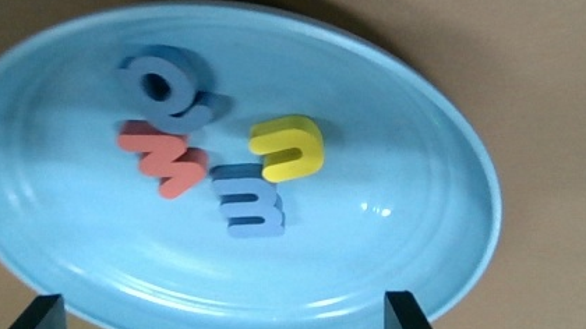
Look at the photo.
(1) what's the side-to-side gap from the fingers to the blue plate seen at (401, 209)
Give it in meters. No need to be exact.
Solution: right by 0.06
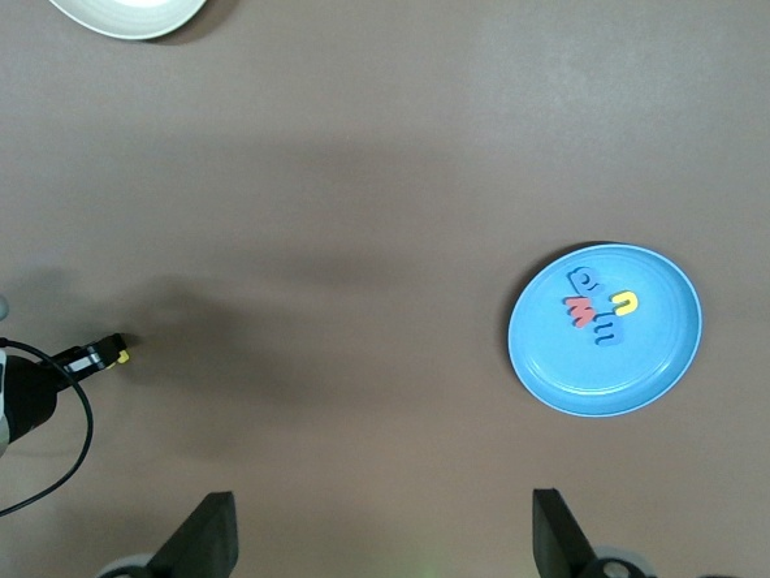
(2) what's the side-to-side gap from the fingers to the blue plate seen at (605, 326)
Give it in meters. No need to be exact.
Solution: right by 0.21
